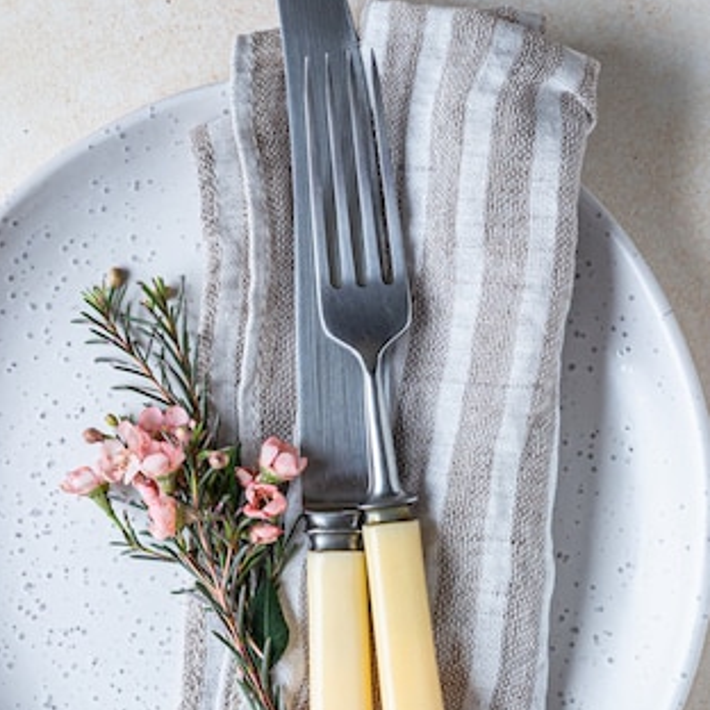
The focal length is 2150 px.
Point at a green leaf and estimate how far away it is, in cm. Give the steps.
Pixel: (269, 620)
Edges: (262, 576), (274, 663)
Size in pixels = sqrt((274 - 262)**2 + (663 - 576)**2) = 88 px
Real size ~ 2.1 cm
Distance from the camera = focal length * real size / size in pixels = 2150 * 2.1 / 88 = 51.3 cm
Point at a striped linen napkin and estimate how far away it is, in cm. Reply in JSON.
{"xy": [467, 485], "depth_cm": 52.8}
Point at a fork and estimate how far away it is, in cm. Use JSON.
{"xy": [390, 510], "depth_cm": 51.7}
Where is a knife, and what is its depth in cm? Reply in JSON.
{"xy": [328, 499], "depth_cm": 52.5}
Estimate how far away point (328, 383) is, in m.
0.530
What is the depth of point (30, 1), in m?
0.579
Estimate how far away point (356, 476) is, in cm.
52.6
